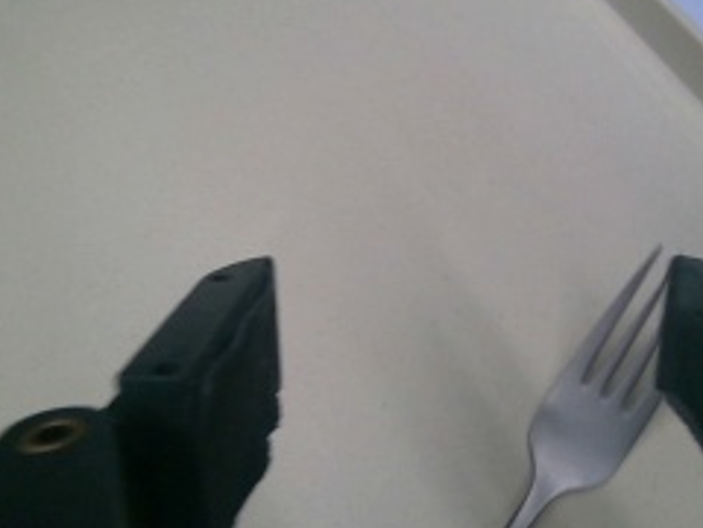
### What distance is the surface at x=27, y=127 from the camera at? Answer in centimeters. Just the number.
24.3

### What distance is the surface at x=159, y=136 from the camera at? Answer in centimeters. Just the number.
22.7

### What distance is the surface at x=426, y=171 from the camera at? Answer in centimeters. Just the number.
19.7

